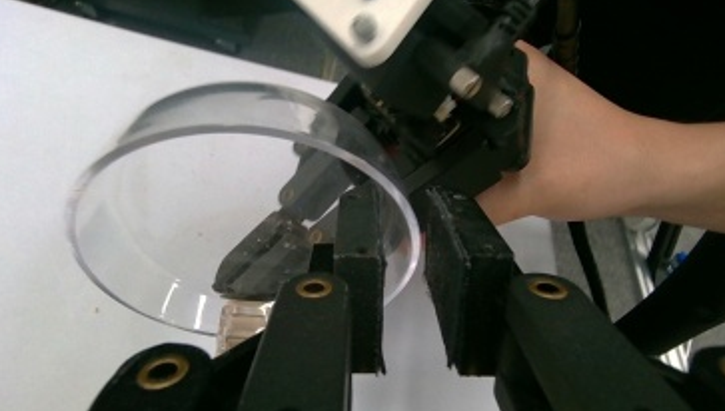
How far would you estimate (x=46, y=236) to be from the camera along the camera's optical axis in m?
0.237

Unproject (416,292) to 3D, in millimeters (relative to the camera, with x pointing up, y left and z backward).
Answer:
(-55, -34, -271)

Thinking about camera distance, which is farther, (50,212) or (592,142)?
(50,212)

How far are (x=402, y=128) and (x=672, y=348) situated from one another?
44.2 centimetres

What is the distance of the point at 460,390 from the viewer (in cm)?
24.5

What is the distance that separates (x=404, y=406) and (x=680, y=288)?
12.09 inches

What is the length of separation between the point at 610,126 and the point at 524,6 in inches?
3.40

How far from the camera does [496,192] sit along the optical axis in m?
0.172

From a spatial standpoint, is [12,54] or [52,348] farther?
[12,54]

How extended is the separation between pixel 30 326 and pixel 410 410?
0.199m

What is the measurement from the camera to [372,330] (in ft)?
0.263

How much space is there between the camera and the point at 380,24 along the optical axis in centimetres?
10.0

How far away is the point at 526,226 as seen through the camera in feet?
1.050

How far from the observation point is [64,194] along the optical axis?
25.3 cm

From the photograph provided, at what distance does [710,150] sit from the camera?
0.190m

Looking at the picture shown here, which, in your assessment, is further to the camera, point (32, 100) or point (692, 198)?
point (32, 100)

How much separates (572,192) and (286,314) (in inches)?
5.76

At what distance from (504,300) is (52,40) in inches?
14.57

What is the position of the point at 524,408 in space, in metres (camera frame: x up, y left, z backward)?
(-0.033, -0.026, -0.069)

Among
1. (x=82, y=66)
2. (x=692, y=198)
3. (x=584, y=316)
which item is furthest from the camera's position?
(x=82, y=66)

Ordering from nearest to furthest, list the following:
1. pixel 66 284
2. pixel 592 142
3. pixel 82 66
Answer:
pixel 592 142 < pixel 66 284 < pixel 82 66

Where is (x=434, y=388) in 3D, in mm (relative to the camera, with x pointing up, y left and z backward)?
(-103, -40, -242)

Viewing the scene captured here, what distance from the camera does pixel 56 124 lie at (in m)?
0.276
